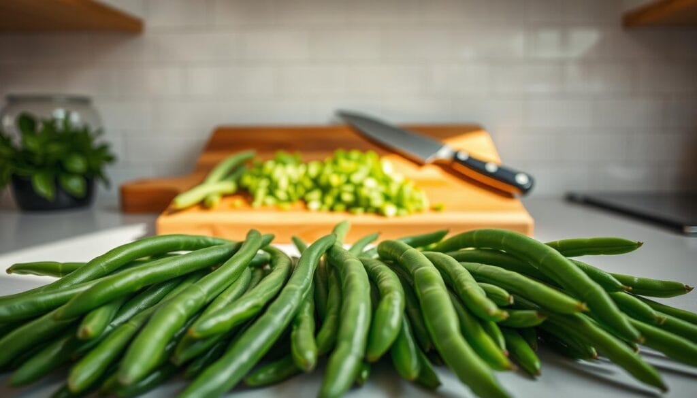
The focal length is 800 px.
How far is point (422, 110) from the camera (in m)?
0.968
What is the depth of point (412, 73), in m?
0.959
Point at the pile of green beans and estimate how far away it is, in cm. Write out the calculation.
Location: (335, 184)
Opposite edges: (242, 177), (425, 194)
Apparent span = sqrt((425 - 242)**2 + (194 - 177)**2) = 184 px
Actual span ~ 17.7 cm
Depth = focal length * actual span / apparent span = 800 * 17.7 / 184 = 77.0 cm
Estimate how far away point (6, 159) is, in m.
0.847
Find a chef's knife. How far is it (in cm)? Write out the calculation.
Location: (438, 153)
Opposite edges: (337, 113), (530, 188)
Apparent span = sqrt((530 - 337)**2 + (188 - 113)**2) = 207 px
Actual span ~ 22.5 cm
Depth = focal length * actual span / apparent span = 800 * 22.5 / 207 = 87.0 cm
